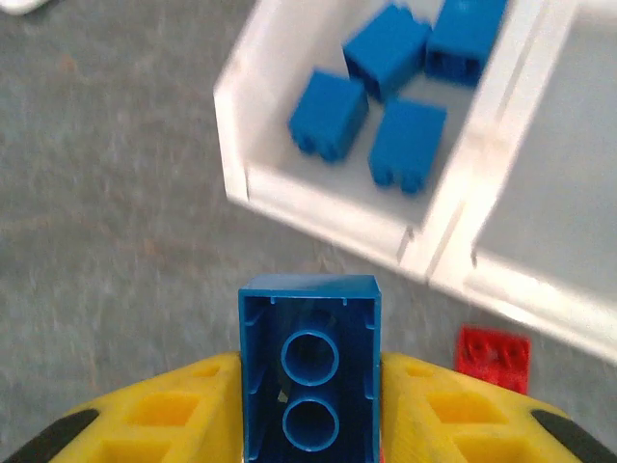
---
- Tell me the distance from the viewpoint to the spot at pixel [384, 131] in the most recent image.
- 19.9 centimetres
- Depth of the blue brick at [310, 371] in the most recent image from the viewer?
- 9.0 centimetres
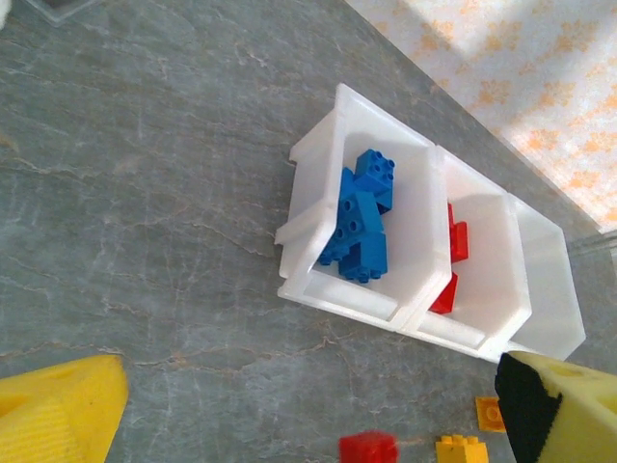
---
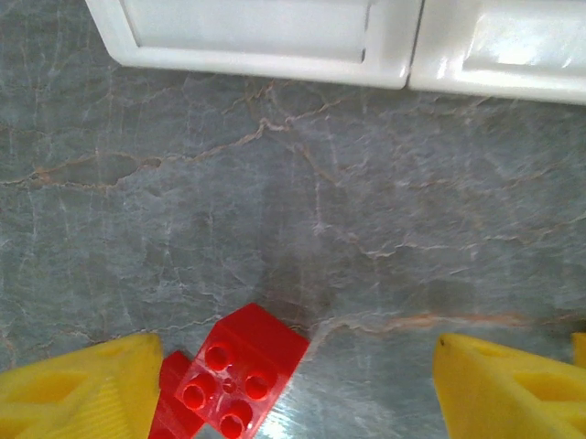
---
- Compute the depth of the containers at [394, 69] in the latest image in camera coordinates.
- 12.0 centimetres
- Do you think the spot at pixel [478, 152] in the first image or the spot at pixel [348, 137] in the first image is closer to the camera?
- The spot at pixel [478, 152] in the first image
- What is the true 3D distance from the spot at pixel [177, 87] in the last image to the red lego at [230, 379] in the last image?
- 13.5 centimetres
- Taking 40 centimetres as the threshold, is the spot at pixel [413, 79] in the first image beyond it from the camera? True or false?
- False
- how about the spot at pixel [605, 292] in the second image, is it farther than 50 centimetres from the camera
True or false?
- True
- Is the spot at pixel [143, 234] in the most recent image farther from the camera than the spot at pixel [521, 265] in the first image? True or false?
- False
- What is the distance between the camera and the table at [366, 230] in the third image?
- 15.2 centimetres
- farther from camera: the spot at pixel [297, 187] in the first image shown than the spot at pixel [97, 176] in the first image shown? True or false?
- False
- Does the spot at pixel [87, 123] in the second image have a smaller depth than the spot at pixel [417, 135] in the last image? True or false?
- False
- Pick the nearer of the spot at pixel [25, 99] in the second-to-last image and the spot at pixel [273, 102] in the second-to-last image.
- The spot at pixel [25, 99] in the second-to-last image
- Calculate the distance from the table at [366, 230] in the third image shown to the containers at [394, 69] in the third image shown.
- 6.4 centimetres
